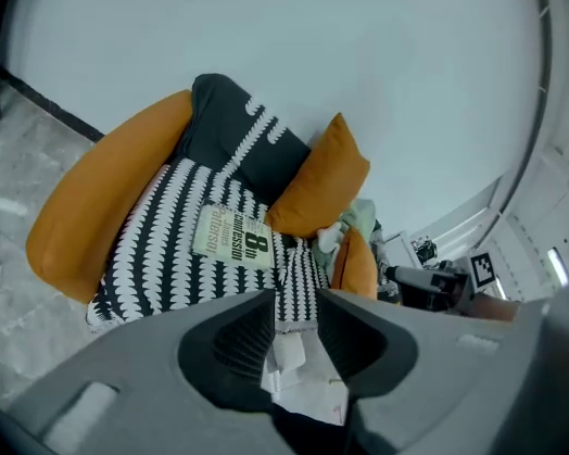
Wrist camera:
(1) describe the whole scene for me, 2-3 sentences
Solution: The wrist camera looks past a pair of dark gripper jaws at a seat covered in a black and white patterned throw. A pale book lies on the throw, with orange cushions and a dark cushion with white markings around it. To the right there's some crumpled fabric and a piece of dark equipment with a black and white square marker, against a plain pale wall.
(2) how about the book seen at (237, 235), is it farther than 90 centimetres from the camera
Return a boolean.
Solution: false
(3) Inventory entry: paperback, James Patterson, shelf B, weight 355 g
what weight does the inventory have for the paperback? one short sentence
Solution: The inventory lists the paperback at 355 g.
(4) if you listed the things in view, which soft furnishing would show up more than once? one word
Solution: Cushions
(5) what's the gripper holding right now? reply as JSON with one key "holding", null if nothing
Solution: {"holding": null}
